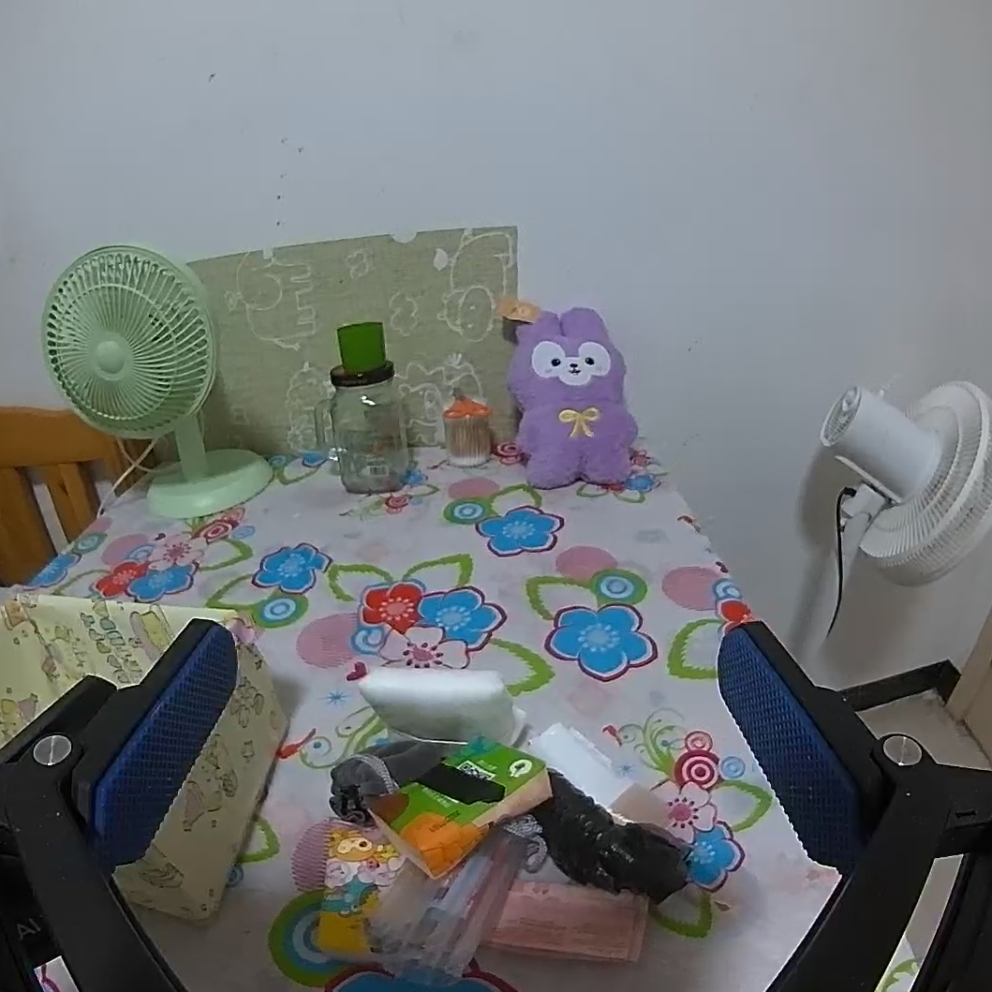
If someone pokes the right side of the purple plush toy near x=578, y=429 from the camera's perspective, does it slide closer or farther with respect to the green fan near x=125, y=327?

closer

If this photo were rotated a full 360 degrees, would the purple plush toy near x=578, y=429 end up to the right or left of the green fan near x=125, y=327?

right

